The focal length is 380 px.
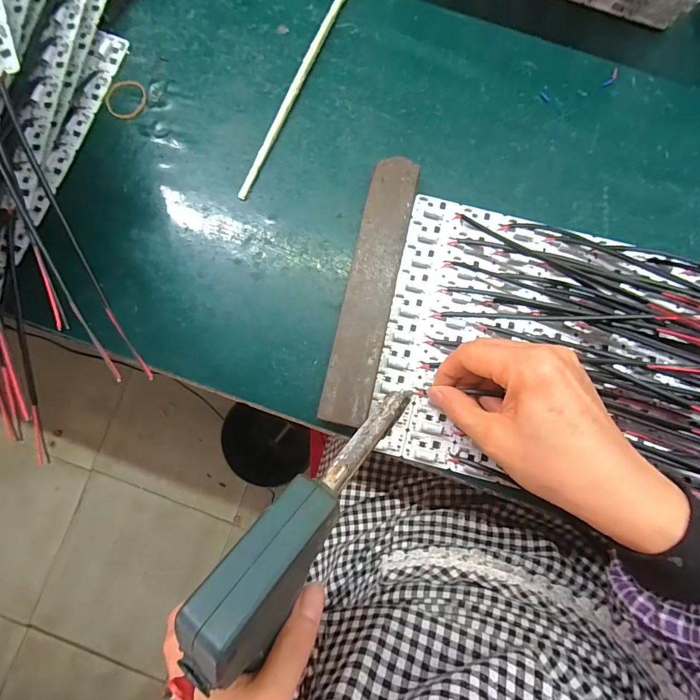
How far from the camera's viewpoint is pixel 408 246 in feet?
0.953

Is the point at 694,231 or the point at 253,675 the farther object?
the point at 694,231

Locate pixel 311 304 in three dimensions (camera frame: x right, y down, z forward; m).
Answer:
(-0.030, -0.035, 0.288)

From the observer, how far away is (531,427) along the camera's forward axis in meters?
0.196

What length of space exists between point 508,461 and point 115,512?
3.507ft

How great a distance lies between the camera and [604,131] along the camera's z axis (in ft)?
1.001

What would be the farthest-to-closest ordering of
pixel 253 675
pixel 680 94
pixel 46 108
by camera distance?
pixel 680 94 → pixel 46 108 → pixel 253 675

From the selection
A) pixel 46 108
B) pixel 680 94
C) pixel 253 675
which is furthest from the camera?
pixel 680 94

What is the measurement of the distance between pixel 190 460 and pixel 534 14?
1.001m

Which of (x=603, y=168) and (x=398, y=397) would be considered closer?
(x=398, y=397)

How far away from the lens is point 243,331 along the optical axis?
286mm

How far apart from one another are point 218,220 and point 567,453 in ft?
0.931

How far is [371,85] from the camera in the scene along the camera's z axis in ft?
1.016

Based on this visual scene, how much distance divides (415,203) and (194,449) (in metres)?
0.855

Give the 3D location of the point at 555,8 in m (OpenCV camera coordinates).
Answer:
(0.176, -0.293, 0.326)

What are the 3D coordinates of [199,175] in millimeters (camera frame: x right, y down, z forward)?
(-121, -140, 302)

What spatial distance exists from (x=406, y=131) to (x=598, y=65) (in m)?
0.168

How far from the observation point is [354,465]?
21.3 centimetres

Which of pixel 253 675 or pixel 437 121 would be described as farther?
pixel 437 121

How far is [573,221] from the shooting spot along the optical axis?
0.296 meters

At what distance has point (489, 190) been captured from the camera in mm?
299

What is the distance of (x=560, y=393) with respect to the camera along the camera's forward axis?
193 millimetres

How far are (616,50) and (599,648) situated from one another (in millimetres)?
481
